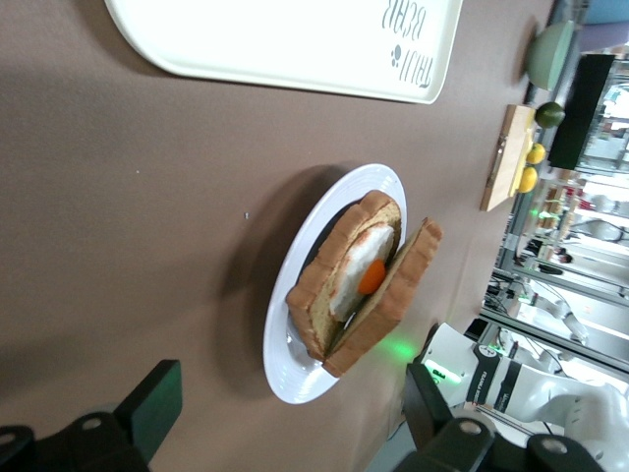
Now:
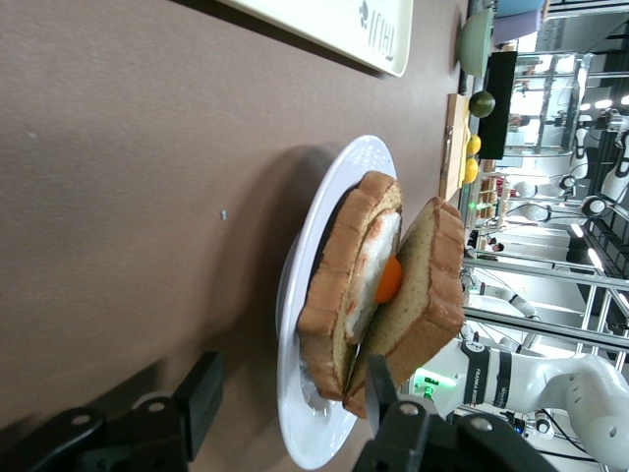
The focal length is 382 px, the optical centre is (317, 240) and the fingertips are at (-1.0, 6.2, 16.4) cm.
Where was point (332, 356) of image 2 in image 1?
[312, 325]
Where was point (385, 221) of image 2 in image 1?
[373, 233]
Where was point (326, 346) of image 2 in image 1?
[305, 317]
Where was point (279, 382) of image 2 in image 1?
[266, 337]
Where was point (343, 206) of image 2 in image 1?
[342, 217]
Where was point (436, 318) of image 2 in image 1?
[382, 312]
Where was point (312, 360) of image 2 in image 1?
[299, 326]
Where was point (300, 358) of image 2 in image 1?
[288, 322]
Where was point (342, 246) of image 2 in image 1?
[333, 247]
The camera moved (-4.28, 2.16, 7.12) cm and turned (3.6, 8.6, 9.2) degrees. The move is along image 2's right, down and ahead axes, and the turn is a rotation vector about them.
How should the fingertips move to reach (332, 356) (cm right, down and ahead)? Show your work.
Match in image 1: (312, 325)
Lens distortion: small
With the camera's turn undone = (312, 325) rotated by (-3.6, -8.6, -9.2) degrees = (270, 356)
Disparity in x = 270 - 332 = -62 px
Pixels from centre = 270 - 317 = -47 px
Depth = (focal length * move right - pixels from centre * move ahead) / disparity = (382 * (-4.28) - (-47) * 7.12) / (-62) = (-1634.96 - (-334.64)) / (-62) = -1300.32 / (-62) = 21.0 cm
Right of the camera = (x - centre x) * depth / focal length = (332 - 317) * 21.0 / 382 = 0.8 cm
Down from the camera = (y - centre y) * depth / focal length = (356 - 240) * 21.0 / 382 = 6.4 cm
Offset = (right, down, depth) - fingertips = (0.8, 6.4, 21.0) - (-1.0, 6.2, 16.4) = (1.8, 0.2, 4.6) cm
Between the fingers? no
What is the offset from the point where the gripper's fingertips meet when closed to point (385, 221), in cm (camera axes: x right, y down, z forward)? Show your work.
Match in image 1: (373, 233)
Lens distortion: small
With the camera's turn undone = (373, 233) rotated by (-3.6, -8.6, -9.2) degrees = (316, 253)
Disparity in x = 316 - 385 = -69 px
Pixels from centre = 316 - 317 = -1 px
Depth = (focal length * move right - pixels from centre * move ahead) / disparity = (382 * (-4.28) - (-1) * 7.12) / (-69) = (-1634.96 - (-7.12)) / (-69) = -1627.84 / (-69) = 23.6 cm
Right of the camera = (x - centre x) * depth / focal length = (385 - 317) * 23.6 / 382 = 4.2 cm
Down from the camera = (y - centre y) * depth / focal length = (221 - 240) * 23.6 / 382 = -1.2 cm
Offset = (right, down, depth) - fingertips = (4.2, -1.2, 23.6) - (-1.0, 6.2, 16.4) = (5.2, -7.4, 7.2) cm
Between the fingers? no
